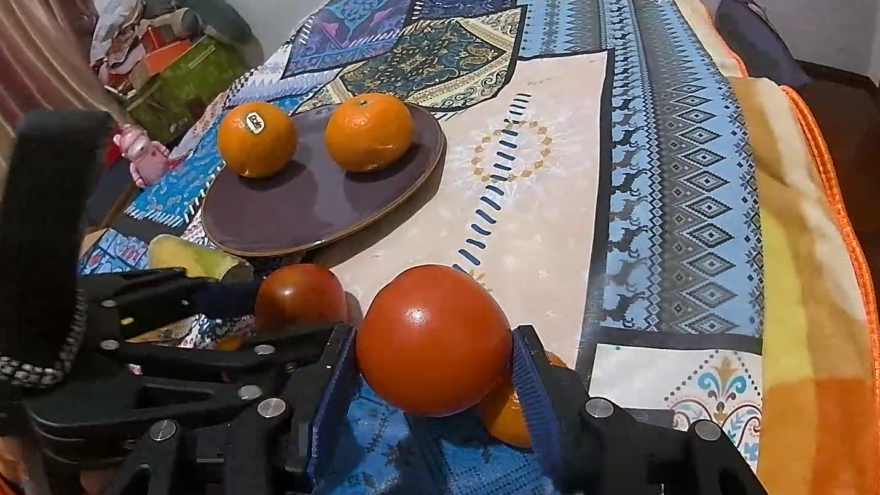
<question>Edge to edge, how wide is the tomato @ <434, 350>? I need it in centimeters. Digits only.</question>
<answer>4.5</answer>
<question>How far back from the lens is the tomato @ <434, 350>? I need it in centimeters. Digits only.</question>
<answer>10.0</answer>
